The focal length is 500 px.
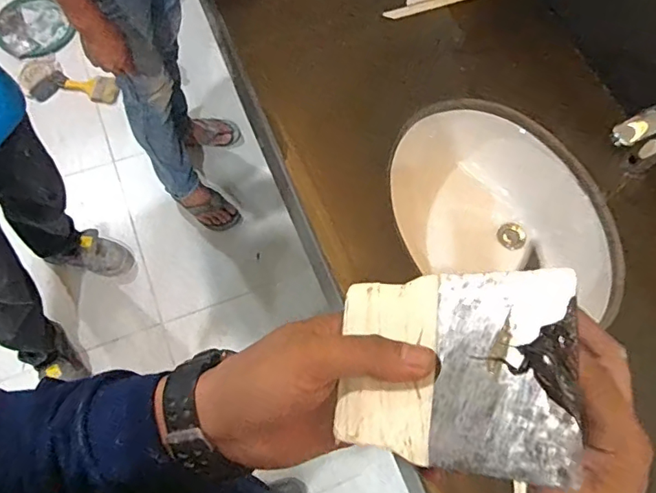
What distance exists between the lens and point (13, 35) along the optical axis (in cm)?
195.1

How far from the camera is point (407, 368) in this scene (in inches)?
9.10

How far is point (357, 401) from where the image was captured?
0.813 ft

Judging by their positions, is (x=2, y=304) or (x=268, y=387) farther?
(x=2, y=304)

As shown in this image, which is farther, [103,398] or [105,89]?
[105,89]

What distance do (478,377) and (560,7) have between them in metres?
0.991

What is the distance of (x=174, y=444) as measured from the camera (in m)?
0.265

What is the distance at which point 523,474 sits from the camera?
208 millimetres

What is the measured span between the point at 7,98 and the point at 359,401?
91.6cm

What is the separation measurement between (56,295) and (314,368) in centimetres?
154.2

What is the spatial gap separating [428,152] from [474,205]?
158 mm

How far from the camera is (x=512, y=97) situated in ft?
3.173

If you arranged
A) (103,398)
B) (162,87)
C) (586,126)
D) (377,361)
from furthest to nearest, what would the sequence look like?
(162,87) > (586,126) > (103,398) > (377,361)

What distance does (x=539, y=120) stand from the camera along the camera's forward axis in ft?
3.109

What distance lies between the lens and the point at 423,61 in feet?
3.205

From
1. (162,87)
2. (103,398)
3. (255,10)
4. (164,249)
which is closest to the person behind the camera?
(103,398)

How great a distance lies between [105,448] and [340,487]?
50.15 inches

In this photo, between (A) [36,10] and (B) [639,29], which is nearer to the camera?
(B) [639,29]

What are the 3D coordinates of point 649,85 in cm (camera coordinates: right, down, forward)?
(58.1, -29.1, 95.9)

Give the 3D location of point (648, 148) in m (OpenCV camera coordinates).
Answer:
(0.502, -0.153, 0.828)

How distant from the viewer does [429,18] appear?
3.213 feet

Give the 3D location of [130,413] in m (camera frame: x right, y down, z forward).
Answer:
(-0.114, 0.096, 0.280)

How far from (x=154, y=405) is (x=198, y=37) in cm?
176.7
